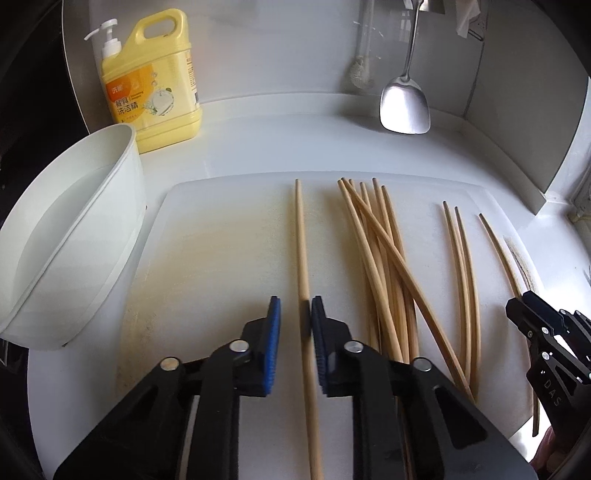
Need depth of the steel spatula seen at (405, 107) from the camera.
Roughly 10.8 inches.
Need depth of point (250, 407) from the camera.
Roughly 3.8 inches.
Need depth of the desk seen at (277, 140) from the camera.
Roughly 10.9 inches.
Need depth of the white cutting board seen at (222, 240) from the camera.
Roughly 6.4 inches.
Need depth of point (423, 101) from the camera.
Roughly 10.6 inches.
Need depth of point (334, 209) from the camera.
Roughly 7.1 inches.
